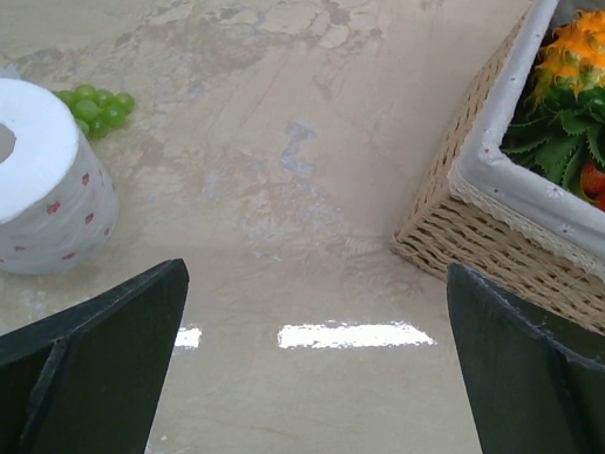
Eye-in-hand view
What's the along-axis gap between the gripper tips and the wicker basket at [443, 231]? Roughly is fine.
137 millimeters
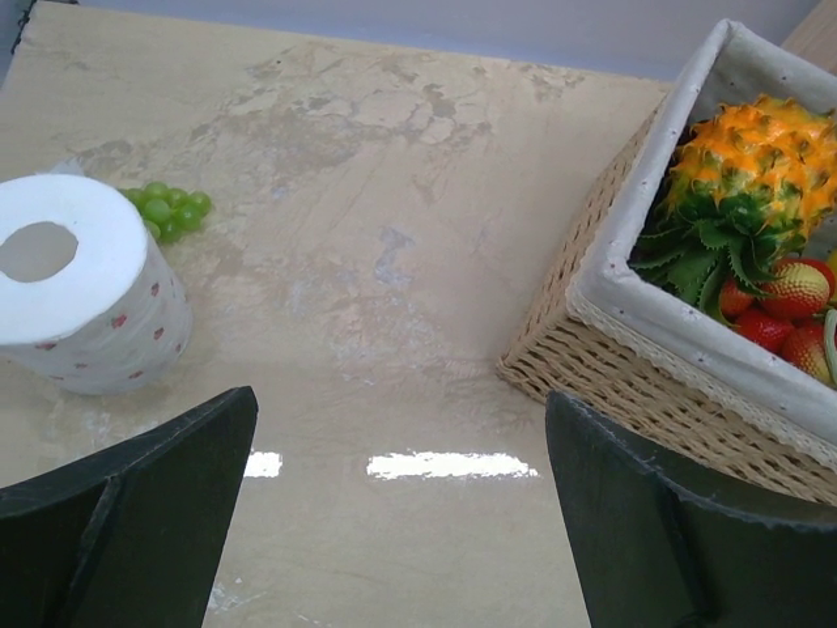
What's the along-axis gap between the gripper tips and the wicker basket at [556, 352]? Roughly is fine.
133 millimeters
